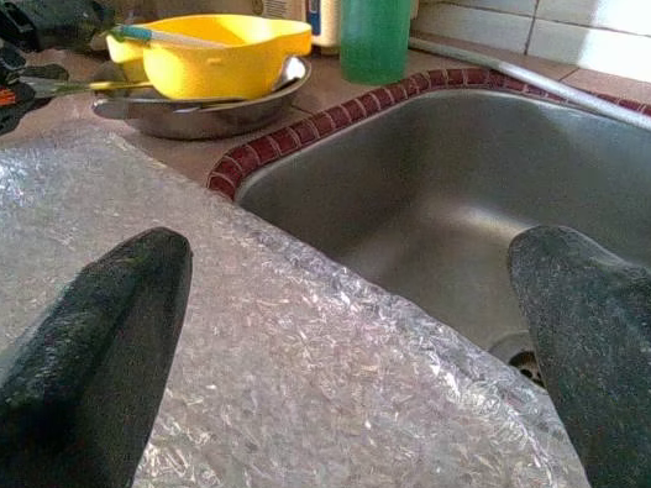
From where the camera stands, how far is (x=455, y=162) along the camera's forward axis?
19.31 inches

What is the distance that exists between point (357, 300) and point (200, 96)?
21.9 centimetres

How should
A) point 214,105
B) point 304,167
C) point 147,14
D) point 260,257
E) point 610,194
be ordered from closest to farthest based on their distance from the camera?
point 260,257, point 214,105, point 304,167, point 610,194, point 147,14

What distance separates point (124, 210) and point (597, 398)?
8.63 inches

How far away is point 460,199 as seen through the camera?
1.674 ft

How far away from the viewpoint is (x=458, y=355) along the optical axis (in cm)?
16.3

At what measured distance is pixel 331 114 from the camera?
387 millimetres

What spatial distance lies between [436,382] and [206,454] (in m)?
0.070

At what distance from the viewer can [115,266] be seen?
0.078m

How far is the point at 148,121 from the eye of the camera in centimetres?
32.6

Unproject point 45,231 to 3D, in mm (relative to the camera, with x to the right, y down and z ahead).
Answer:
(-129, -6, 227)

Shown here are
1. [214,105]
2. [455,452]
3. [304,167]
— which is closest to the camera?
[455,452]

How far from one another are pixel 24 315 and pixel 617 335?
0.191 meters

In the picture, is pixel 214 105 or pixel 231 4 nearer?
pixel 214 105

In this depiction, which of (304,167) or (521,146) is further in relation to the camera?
(521,146)

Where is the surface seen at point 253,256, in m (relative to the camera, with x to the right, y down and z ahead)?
(-0.030, 0.005, 0.208)

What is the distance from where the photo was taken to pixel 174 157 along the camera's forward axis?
31.7 centimetres

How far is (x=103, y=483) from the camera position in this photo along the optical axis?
65 mm

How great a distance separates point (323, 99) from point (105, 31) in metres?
0.168

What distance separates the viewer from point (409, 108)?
444mm

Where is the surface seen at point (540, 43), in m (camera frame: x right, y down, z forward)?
(0.216, -0.202, 0.494)

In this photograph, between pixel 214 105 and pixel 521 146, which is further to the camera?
pixel 521 146

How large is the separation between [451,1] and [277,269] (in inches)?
18.15
